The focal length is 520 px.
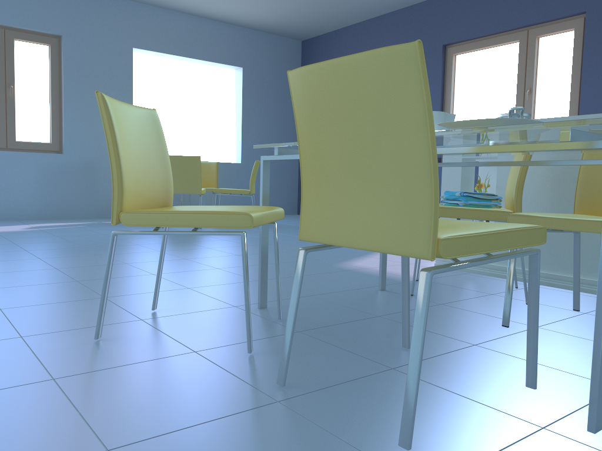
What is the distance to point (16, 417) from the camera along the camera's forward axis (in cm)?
100

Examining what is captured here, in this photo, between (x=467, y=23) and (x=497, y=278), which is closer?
(x=497, y=278)

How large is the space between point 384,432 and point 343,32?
651 cm

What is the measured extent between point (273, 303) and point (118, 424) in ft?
3.41

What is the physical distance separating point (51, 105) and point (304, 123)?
17.6 feet

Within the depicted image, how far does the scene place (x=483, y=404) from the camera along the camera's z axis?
1112 mm

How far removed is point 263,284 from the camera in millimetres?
1896

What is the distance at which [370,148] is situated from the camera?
970 millimetres

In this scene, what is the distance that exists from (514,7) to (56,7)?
4.64 metres

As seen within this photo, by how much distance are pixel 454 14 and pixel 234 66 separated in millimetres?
2857

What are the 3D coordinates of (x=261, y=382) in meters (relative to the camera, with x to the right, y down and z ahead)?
(-0.09, 0.36, 1.20)

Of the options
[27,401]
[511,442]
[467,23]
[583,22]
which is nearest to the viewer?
[511,442]

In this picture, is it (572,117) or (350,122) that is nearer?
(350,122)

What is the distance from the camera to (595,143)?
972mm

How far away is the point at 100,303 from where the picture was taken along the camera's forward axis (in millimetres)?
1463

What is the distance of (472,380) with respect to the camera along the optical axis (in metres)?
1.24

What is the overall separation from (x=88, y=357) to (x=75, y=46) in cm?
523

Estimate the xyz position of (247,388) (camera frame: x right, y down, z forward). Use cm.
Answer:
(-12, 36, 116)

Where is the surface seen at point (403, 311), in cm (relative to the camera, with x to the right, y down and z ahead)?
(29, 24, 146)

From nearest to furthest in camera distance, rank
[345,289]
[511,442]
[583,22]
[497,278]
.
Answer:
[511,442], [345,289], [497,278], [583,22]

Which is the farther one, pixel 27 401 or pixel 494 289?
pixel 494 289

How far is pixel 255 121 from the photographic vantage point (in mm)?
7117

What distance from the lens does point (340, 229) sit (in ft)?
3.44
